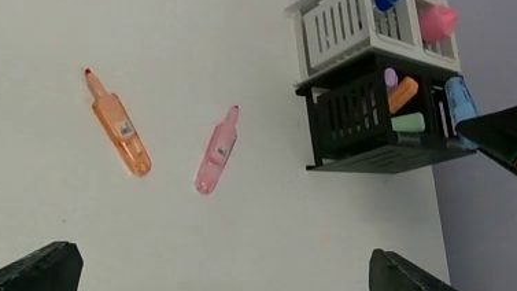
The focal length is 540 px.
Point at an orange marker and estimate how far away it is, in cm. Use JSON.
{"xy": [110, 110], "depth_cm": 51.7}
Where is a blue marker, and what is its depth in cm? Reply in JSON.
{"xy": [460, 103], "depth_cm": 62.1}
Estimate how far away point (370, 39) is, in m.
0.600
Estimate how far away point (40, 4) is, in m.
0.506
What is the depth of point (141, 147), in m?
0.533
